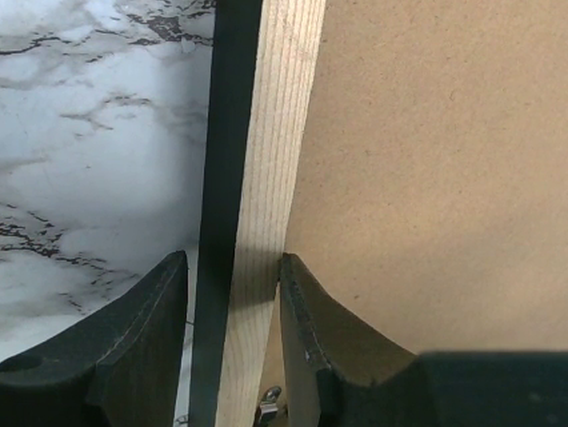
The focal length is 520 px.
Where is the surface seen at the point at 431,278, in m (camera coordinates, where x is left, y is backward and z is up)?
(-0.057, -0.207, -0.025)

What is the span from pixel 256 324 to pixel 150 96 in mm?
71

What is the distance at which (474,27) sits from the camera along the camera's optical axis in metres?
0.148

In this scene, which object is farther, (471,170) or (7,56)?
(471,170)

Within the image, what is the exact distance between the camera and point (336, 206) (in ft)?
0.514

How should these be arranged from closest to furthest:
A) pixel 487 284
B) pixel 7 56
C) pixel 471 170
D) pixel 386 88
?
pixel 7 56, pixel 386 88, pixel 471 170, pixel 487 284

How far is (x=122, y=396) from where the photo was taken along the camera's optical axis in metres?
0.082

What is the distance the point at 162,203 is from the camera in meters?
0.136

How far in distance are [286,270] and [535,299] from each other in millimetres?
184

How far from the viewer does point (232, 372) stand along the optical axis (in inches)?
6.16

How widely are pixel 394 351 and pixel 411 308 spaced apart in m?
0.135

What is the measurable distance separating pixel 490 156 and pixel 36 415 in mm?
169

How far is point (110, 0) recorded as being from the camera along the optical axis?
0.335 feet

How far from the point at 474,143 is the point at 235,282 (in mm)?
95

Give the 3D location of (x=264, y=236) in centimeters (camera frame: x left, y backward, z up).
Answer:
(0.5, -13.3, -0.6)

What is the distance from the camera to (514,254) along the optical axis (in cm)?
22.9

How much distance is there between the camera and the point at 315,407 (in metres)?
0.073

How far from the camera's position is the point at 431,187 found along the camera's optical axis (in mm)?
176

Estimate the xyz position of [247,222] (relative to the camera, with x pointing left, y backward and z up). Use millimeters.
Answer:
(9, -128, -2)

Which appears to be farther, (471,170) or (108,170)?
(471,170)

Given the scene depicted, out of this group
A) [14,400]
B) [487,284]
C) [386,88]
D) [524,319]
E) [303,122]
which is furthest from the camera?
[524,319]

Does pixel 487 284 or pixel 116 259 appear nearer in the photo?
pixel 116 259

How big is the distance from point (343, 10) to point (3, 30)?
74mm
